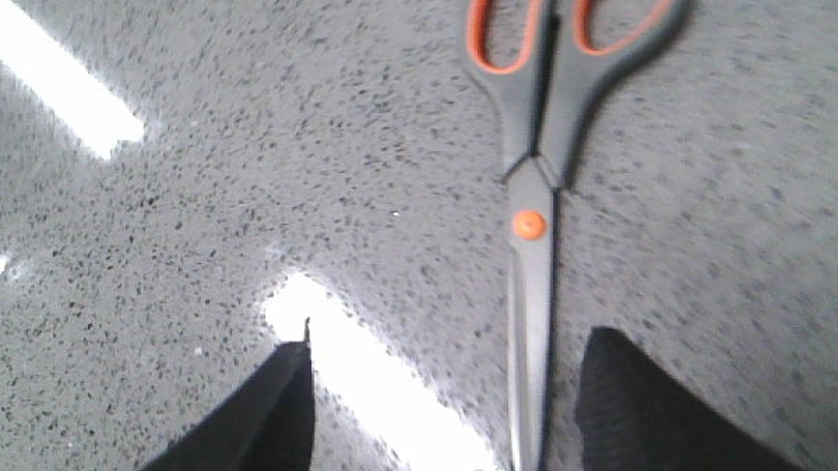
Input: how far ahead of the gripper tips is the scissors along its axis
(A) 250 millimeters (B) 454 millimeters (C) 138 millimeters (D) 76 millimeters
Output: C
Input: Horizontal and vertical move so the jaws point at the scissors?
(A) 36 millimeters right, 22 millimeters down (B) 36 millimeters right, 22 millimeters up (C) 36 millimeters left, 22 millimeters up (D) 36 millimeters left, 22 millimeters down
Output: B
